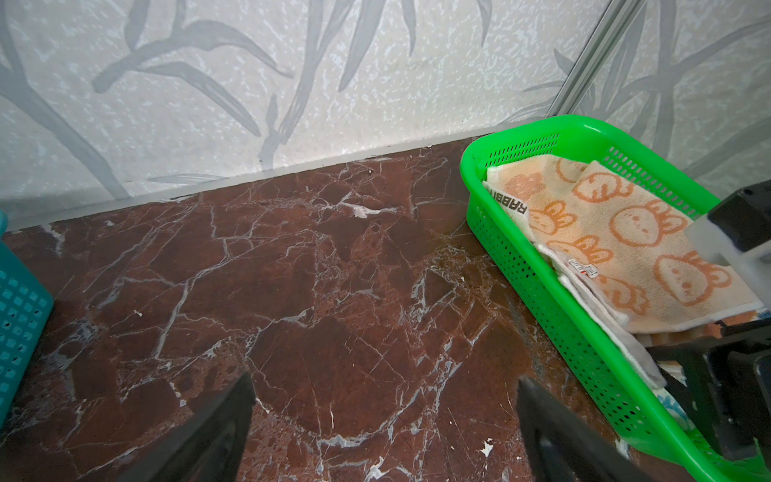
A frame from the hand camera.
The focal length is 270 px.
For the next grasp on the towel at [590, 215], shift left or shift right?
Right.

How far does the TCP still need to travel forward to reach the level of the towel at [590, 215]? Measure in inches. Write numbers in words.
Nine inches.

